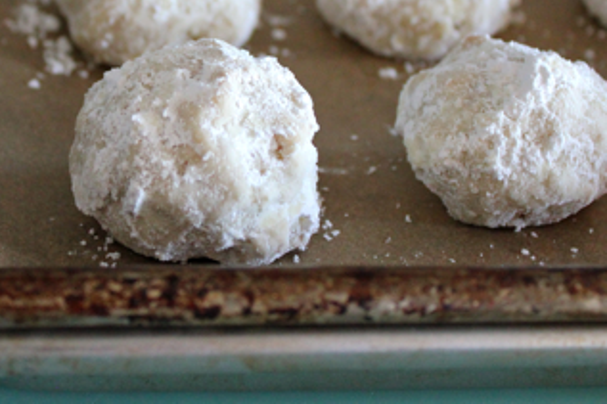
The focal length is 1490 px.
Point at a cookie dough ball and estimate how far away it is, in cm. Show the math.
Location: (200, 156)
Edge pixels: (75, 131), (316, 180)
Apparent size = sqrt((316 - 75)^2 + (180 - 131)^2) = 246 px
Physical size: about 3.6 cm
Distance = focal length * physical size / apparent size = 1490 * 3.6 / 246 = 21.8 cm
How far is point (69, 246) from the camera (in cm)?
22.3
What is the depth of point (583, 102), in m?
0.228
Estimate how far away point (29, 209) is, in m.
0.227
